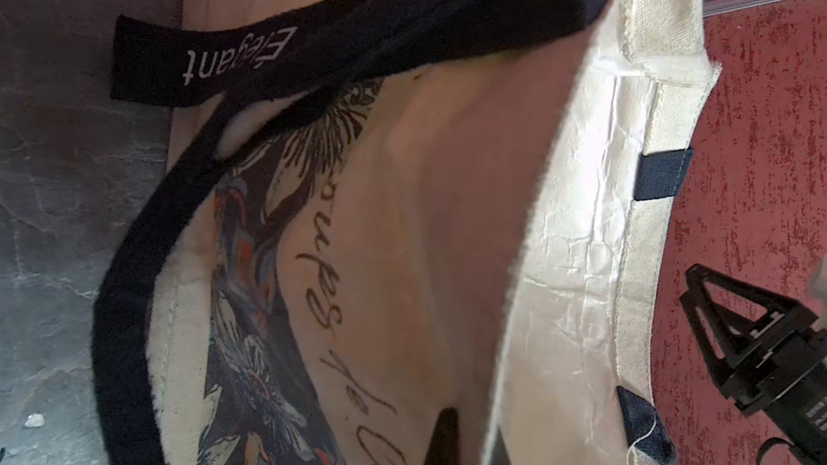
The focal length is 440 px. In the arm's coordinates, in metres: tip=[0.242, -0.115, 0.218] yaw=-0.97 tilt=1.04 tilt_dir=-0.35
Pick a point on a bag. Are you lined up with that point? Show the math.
Bag: at (454, 398)
Spot straight below the gripper: (128, 304)
Error right in the picture ≈ -0.005 m (measured parallel to the ground, though from here the point appears right of the landing spot)
Error up in the picture ≈ 0.007 m (measured parallel to the ground, though from here the point appears below the landing spot)
Picture right, in the arm's axes = (cos(yaw), sin(yaw)) = (cos(-0.97), sin(-0.97)) = (0.565, -0.825)
Picture up, in the arm's axes = (-sin(yaw), cos(yaw)) = (0.825, 0.565)
Move = error right × picture right + error up × picture up = -0.005 × (0.565, -0.825) + 0.007 × (0.825, 0.565) = (0.003, 0.008) m
New position = tip + move = (0.242, -0.115) + (0.003, 0.008) = (0.245, -0.107) m
Distance to move = √(0.003² + 0.008²) = 0.009 m
Lined up (within 0.02 m)? 0.009 < 0.02, so yes
